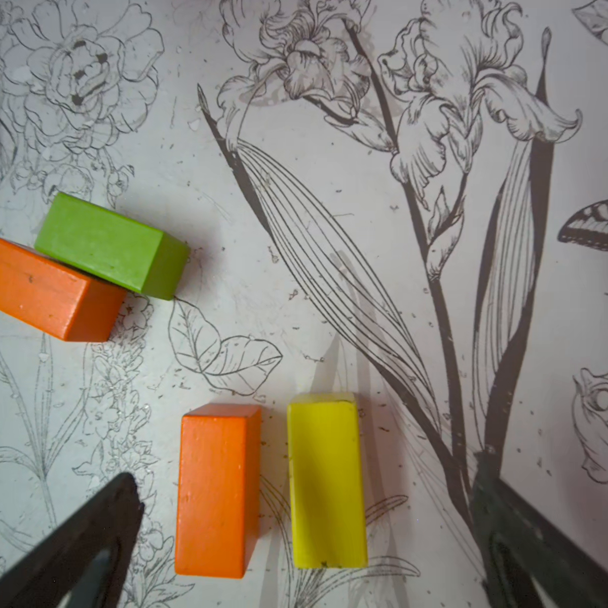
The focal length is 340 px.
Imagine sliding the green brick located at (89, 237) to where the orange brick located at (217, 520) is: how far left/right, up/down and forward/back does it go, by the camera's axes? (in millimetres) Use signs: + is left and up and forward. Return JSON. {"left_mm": -67, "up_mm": -113, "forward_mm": -22}
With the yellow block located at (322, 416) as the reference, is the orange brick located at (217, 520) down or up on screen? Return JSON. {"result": "down"}
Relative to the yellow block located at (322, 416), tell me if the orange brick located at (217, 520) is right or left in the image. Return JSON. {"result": "left"}
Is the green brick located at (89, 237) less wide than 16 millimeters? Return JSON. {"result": false}
